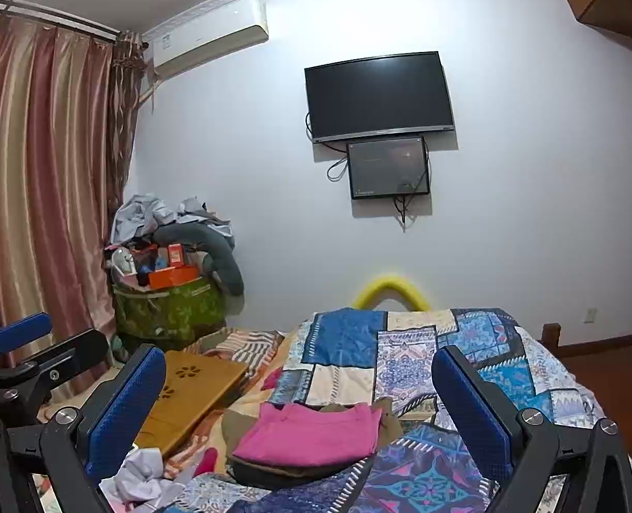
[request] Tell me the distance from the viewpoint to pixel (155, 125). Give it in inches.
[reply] about 76.4 inches
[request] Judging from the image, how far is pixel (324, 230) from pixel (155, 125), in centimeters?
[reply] about 145.5 centimeters
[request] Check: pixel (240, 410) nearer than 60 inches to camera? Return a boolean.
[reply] true
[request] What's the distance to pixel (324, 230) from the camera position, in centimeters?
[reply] about 171.9 centimeters
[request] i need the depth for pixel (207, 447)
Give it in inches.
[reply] about 20.8 inches
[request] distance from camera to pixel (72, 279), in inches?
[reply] about 54.4 inches
